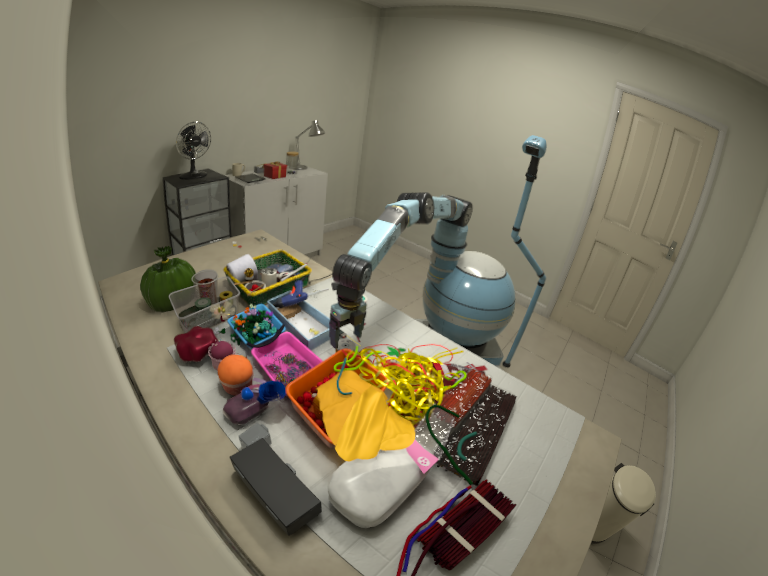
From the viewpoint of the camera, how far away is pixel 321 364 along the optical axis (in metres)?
0.907

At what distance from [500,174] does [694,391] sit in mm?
2288

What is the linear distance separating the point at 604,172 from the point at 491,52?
134.0 cm

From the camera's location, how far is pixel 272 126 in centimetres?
260.9

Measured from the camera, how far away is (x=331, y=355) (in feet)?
3.389

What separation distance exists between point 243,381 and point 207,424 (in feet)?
0.491

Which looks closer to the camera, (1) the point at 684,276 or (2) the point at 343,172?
(1) the point at 684,276

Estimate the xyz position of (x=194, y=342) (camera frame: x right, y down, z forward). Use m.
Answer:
(-0.546, 0.157, 0.885)

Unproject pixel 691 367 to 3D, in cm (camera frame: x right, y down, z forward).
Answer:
(233.7, 60.4, 183.8)

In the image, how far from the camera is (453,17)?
2.359 m

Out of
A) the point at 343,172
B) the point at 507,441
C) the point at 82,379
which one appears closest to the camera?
the point at 82,379

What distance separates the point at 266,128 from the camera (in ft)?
8.447

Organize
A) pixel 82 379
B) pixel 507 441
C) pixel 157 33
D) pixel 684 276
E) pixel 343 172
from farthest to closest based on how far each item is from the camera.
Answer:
pixel 343 172, pixel 684 276, pixel 157 33, pixel 507 441, pixel 82 379

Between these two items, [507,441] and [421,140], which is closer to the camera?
[507,441]

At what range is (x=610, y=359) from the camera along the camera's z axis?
7.833 ft

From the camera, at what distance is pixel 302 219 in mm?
2814

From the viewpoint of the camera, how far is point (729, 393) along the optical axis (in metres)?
1.144

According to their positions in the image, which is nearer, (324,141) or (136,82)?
(136,82)

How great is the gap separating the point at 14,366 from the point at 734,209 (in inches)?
116.93

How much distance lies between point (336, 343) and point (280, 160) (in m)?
2.408

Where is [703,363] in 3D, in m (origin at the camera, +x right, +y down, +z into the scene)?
(2.254, 0.533, 1.653)

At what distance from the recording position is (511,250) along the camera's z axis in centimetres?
285.4

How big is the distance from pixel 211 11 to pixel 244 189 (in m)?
1.410
